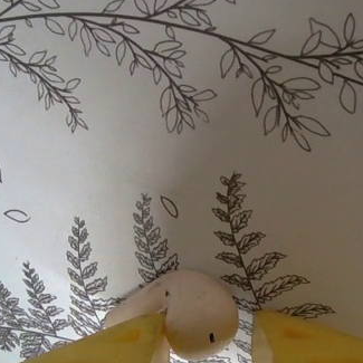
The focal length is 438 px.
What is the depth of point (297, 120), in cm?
7.7
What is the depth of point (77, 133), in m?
0.091
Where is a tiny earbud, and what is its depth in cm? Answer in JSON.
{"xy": [192, 314], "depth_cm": 8.9}
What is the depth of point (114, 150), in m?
0.090
